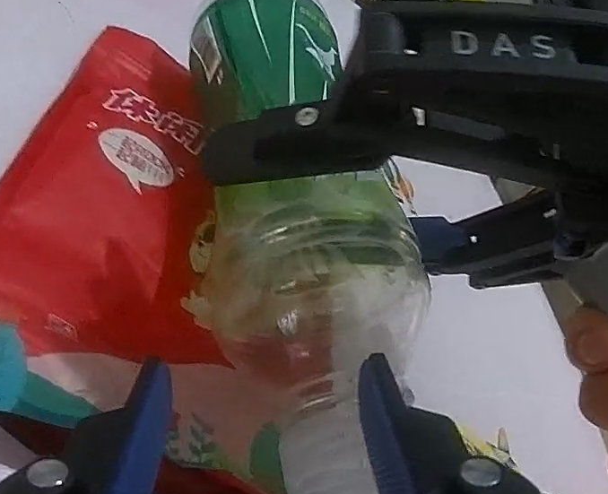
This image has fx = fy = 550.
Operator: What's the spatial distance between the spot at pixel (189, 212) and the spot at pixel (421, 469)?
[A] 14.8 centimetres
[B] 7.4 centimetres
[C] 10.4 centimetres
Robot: A
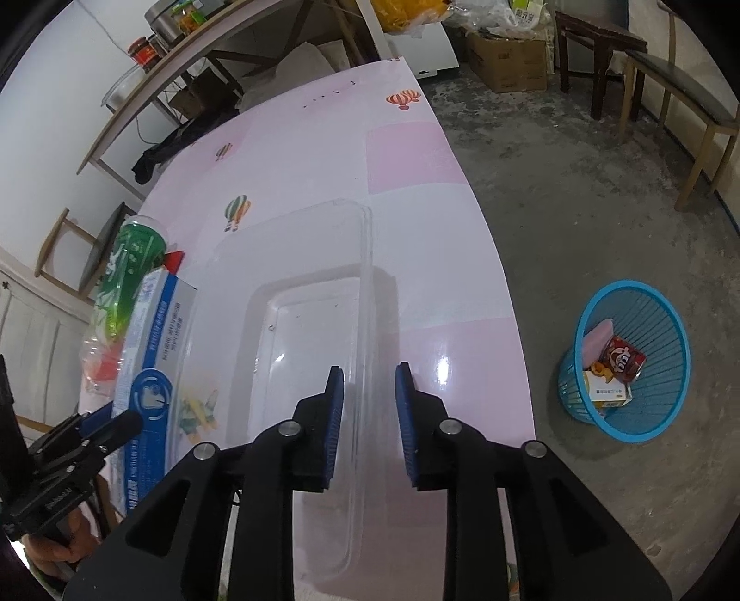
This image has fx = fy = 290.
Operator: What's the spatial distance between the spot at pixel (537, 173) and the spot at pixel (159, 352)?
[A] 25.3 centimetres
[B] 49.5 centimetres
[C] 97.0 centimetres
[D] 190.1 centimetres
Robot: C
